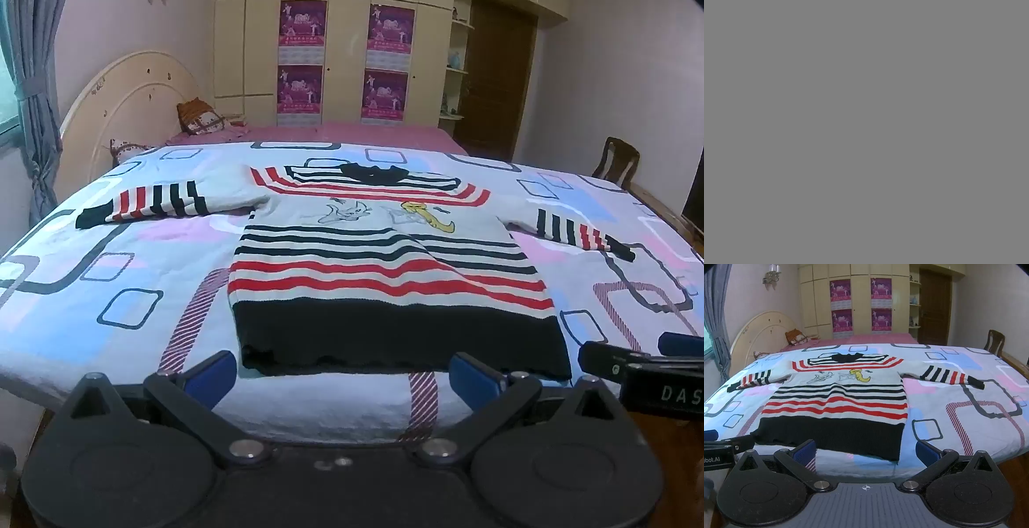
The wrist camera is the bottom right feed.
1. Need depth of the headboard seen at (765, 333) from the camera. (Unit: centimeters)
Roughly 134.9 cm
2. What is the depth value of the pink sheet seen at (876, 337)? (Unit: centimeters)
Roughly 193.8 cm
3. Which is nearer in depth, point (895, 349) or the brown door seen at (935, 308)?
Point (895, 349)
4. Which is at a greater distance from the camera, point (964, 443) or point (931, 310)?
Point (931, 310)
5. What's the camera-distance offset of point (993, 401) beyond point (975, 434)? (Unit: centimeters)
Roughly 9.7 cm
